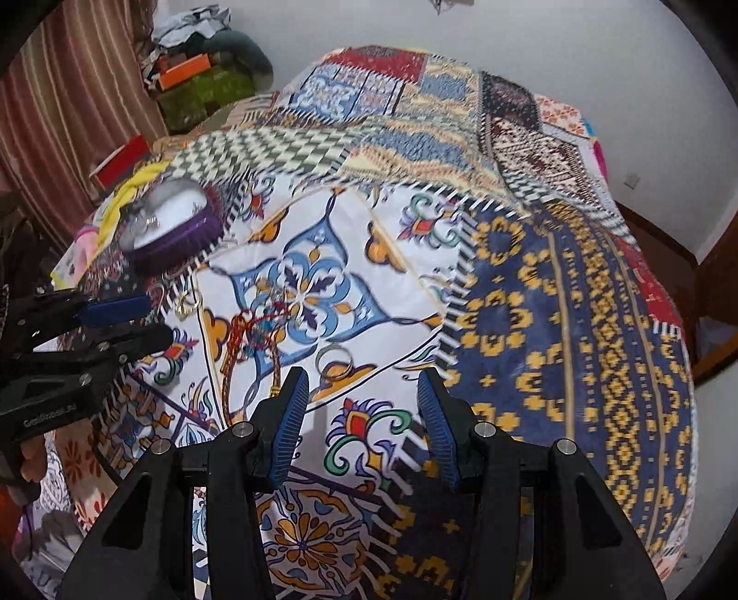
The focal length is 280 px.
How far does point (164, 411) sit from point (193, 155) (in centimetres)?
31.2

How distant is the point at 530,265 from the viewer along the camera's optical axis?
15.2cm

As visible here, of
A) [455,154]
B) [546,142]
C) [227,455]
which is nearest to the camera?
[227,455]

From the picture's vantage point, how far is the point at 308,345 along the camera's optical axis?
171 millimetres

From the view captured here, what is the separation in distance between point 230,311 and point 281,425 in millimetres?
124

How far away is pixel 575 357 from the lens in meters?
0.11

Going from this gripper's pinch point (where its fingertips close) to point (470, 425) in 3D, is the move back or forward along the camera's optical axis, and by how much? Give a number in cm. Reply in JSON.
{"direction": "back", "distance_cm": 5.0}

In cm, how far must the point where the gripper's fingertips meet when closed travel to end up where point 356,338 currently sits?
4.5

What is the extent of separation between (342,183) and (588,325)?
19.9cm

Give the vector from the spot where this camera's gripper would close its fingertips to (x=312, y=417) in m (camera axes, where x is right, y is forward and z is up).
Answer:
(-0.027, 0.016, -0.025)

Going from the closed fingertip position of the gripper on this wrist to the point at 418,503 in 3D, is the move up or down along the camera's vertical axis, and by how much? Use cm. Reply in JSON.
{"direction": "down", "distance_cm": 3.9}

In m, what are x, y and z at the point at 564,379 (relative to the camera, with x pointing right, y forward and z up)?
(0.093, 0.102, -0.034)

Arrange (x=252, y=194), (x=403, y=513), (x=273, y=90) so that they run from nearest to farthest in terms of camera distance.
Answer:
(x=403, y=513), (x=252, y=194), (x=273, y=90)

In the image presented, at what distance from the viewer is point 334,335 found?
0.571 ft

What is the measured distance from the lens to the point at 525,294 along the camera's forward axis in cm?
14.0

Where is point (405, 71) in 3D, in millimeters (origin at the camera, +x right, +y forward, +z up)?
(107, 497, 550)

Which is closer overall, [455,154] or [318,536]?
[318,536]

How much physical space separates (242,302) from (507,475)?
0.601 ft

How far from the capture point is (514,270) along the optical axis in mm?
156

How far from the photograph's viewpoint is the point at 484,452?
2.65 inches

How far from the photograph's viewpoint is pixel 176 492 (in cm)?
5.2

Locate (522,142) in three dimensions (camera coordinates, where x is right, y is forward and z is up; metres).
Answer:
(0.311, 0.415, 0.310)

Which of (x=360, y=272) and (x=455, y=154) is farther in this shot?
(x=455, y=154)

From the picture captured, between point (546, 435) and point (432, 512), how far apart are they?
0.05 metres

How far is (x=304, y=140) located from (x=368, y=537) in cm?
31.9

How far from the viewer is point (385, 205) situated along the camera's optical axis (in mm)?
196

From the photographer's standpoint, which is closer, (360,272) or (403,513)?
(403,513)
